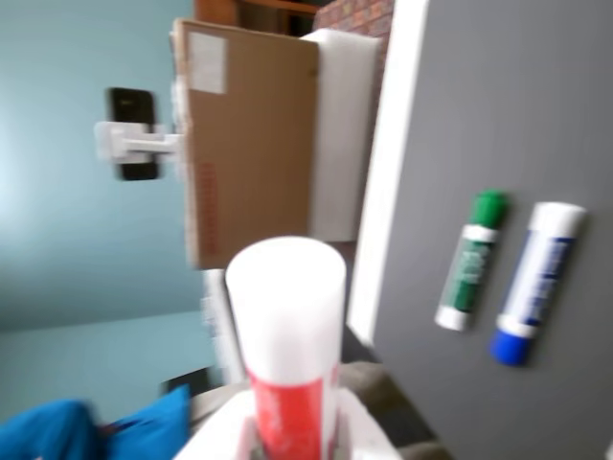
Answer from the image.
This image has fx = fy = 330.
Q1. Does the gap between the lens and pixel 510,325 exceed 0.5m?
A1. no

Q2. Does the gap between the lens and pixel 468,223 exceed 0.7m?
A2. no

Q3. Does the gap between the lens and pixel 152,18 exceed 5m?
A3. no

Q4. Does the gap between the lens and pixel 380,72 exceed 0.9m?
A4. no

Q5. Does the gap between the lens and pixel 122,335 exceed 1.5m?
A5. yes

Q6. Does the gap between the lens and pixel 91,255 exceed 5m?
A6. no

